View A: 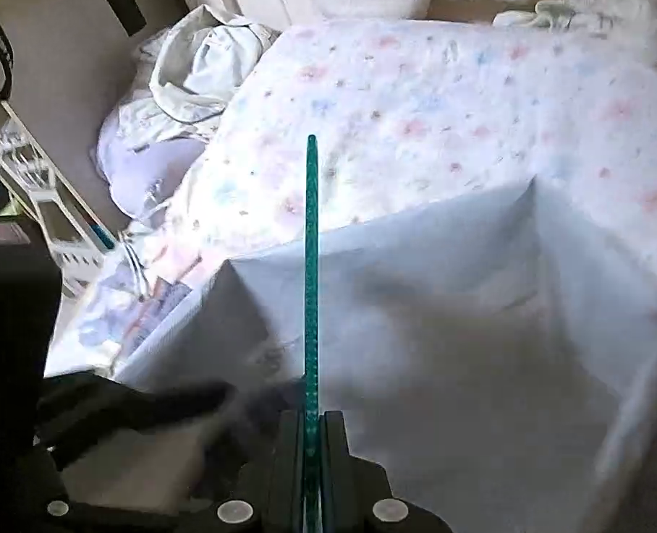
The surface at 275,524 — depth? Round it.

About 7cm.

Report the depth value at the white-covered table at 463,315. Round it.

About 27cm.

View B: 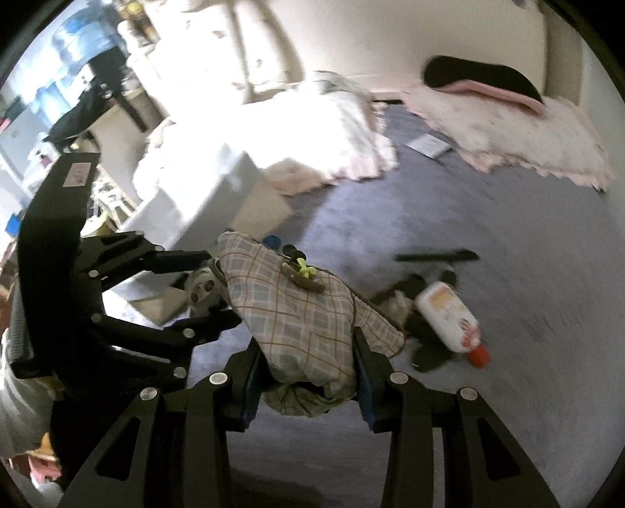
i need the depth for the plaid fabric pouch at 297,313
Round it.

About 10cm.

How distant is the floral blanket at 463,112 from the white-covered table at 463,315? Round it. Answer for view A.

About 22cm.

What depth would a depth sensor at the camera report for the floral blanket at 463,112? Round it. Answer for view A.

About 39cm.

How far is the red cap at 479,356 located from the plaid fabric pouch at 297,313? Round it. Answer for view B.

About 27cm.

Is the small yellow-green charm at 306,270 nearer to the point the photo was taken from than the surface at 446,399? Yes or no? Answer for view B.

No.

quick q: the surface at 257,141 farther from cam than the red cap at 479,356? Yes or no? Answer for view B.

Yes.

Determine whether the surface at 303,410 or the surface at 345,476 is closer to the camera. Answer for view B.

The surface at 303,410.

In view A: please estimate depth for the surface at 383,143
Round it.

About 40cm.

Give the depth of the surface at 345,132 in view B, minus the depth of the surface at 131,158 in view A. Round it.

-10cm.

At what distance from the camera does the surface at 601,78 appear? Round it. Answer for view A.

About 34cm.

